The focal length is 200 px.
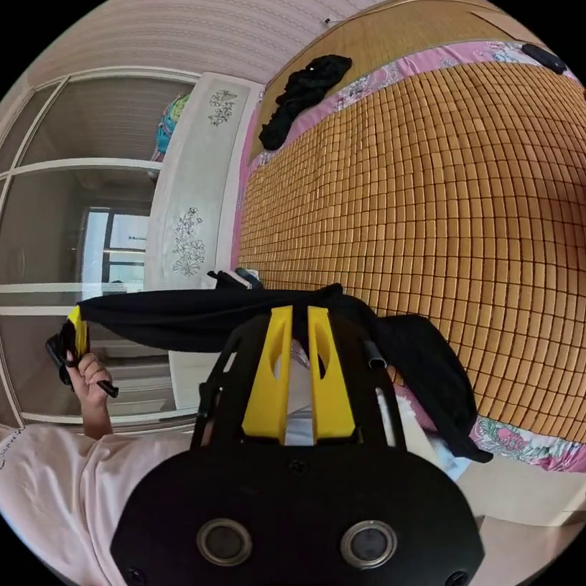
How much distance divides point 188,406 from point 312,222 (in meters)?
1.621

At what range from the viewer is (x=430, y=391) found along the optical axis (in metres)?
0.331

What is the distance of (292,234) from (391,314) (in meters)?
0.497

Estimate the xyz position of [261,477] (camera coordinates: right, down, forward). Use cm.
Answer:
(-0.9, 4.7, 3.8)

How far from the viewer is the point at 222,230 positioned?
128.1 centimetres

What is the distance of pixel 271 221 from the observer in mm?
920

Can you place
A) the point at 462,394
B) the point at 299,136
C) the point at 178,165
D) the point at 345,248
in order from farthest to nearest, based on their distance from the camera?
1. the point at 178,165
2. the point at 299,136
3. the point at 345,248
4. the point at 462,394

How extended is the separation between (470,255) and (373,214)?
26.5 cm

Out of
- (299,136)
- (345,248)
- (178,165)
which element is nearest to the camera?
(345,248)

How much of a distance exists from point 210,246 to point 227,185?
44.8 cm

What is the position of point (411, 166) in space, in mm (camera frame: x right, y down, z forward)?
(288, -318, 392)

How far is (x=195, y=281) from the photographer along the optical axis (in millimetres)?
1219

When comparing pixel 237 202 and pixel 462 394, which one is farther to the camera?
pixel 237 202

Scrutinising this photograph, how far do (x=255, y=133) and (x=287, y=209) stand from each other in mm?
919

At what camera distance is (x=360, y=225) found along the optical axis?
523mm

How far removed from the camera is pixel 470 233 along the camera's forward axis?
0.298 metres

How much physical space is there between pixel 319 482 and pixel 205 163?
5.218 feet

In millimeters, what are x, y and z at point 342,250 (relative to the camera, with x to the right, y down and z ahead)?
(143, -126, 573)

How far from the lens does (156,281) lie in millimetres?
1108

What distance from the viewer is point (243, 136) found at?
125.5 centimetres

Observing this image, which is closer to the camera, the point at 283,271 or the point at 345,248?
the point at 345,248

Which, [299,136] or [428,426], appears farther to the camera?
[299,136]

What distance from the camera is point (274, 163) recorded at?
3.126 feet
